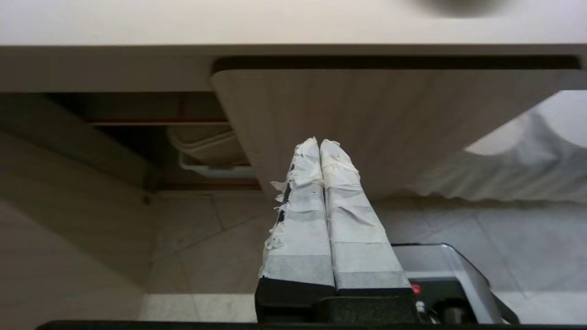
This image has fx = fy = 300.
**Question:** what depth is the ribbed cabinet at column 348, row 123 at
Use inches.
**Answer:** 16.9 inches

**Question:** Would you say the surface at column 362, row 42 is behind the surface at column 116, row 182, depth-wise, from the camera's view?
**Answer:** Nope

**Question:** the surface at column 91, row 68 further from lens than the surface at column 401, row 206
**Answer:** Nope

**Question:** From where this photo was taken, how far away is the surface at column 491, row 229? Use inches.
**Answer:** 43.9 inches

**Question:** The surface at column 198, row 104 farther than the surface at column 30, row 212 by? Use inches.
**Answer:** 6.4 inches

